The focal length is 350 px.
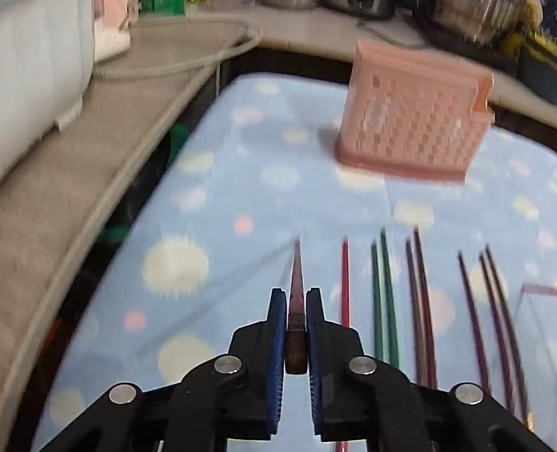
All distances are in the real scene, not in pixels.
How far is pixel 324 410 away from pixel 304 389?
195mm

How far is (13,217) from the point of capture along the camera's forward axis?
231 mm

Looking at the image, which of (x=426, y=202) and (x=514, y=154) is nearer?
(x=426, y=202)

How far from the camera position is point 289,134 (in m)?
0.447

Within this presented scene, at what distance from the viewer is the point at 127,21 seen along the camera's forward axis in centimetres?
54.1

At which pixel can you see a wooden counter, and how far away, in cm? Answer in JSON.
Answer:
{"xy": [60, 204], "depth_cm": 24.9}

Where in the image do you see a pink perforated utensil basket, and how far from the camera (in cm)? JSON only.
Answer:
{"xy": [412, 120], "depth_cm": 35.5}

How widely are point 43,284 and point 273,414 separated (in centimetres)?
21.3

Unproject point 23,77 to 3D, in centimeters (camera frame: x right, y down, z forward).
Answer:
(-21.5, -11.8, 20.8)

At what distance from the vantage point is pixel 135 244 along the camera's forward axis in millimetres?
310

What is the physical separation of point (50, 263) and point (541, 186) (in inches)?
25.44

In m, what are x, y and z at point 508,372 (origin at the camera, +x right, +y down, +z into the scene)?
(0.209, 0.140, 0.244)

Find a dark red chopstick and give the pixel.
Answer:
[296,288]

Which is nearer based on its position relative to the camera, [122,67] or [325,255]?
[325,255]

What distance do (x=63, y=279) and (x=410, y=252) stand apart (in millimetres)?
313

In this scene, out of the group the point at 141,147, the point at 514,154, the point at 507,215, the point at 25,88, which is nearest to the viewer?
the point at 25,88

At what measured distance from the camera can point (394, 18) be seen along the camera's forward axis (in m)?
0.906

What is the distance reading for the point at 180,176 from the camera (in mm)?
376

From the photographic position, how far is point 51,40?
0.718 ft

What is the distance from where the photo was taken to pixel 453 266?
1.065 ft
